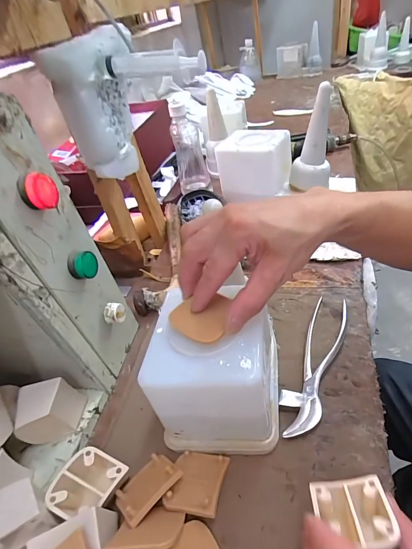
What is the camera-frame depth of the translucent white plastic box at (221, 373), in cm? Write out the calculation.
Opposite edges: (176, 285), (176, 451)
Real size across the line of sight ≈ 16.1 cm
Size in pixels = 451 - 285 = 166 px
Focal length ≈ 320 px
Depth = focal length * real size / size in pixels = 320 * 16.1 / 166 = 31.0 cm
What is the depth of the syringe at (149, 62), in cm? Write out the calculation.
Opposite edges: (105, 65), (206, 62)
Real size across the line of sight ≈ 10.3 cm
Size in pixels = sqrt((206 - 105)^2 + (65 - 62)^2) = 101 px
Depth = focal length * real size / size in pixels = 320 * 10.3 / 101 = 32.6 cm
